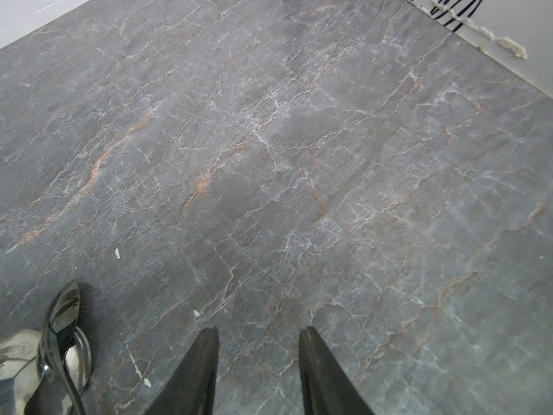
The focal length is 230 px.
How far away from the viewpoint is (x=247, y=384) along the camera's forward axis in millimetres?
139

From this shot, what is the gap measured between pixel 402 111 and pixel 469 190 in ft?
0.240

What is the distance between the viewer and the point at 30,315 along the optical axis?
0.165m

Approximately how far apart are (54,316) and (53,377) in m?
0.037

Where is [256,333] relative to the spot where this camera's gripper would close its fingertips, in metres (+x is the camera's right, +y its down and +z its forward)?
(-0.006, 0.025, 0.053)

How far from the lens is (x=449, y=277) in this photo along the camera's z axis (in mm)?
151

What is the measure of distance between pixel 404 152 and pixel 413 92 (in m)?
0.056

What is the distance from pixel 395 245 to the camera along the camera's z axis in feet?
0.526

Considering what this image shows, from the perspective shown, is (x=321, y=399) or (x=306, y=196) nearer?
(x=321, y=399)

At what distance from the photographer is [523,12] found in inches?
8.96

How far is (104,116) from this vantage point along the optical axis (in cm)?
23.3

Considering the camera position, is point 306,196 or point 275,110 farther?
point 275,110

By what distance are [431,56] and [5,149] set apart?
0.441 meters

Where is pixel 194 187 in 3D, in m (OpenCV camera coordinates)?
(-0.070, -0.015, 0.191)

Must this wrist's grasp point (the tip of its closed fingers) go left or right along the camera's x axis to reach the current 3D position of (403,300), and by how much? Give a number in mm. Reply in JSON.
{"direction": "right", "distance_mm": 84}

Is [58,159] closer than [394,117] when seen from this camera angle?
No

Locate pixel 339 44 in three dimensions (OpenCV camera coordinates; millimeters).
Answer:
(60, -148, 231)

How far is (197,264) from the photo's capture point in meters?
0.168

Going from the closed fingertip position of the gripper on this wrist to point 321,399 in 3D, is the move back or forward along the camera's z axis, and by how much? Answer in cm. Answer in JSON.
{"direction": "back", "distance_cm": 2.5}

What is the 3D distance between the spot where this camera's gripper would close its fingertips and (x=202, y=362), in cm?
2.9

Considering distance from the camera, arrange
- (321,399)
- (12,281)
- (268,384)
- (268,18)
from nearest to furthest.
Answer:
(321,399) < (268,384) < (12,281) < (268,18)

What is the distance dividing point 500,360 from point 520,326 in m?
0.022

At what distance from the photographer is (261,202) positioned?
0.180 m

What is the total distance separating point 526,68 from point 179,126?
1.108 ft

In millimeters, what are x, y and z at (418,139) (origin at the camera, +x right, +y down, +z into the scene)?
(107, -49, 186)

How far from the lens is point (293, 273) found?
0.523 feet

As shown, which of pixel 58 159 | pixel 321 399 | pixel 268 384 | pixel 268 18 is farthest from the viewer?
pixel 268 18
